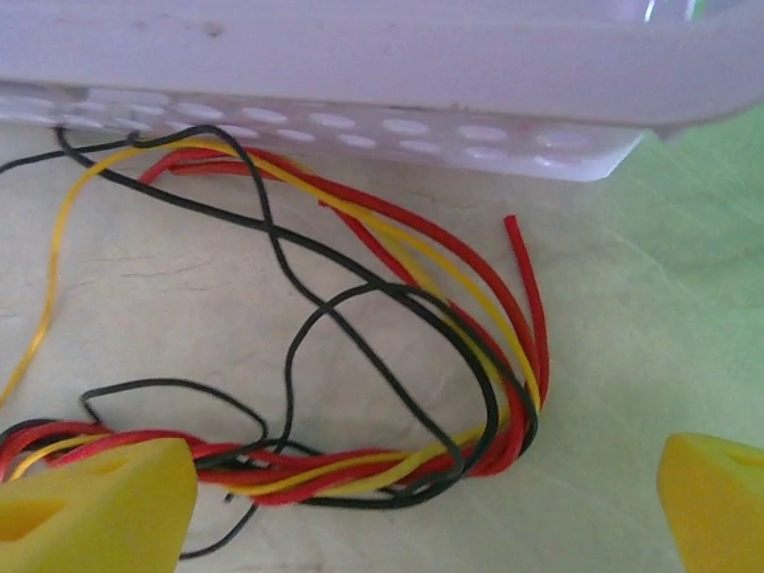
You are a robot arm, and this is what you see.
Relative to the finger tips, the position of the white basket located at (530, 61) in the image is higher.
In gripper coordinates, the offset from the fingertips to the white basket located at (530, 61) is 1 cm to the right, 7 cm up and 1 cm back.
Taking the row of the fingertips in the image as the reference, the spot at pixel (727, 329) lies above it.
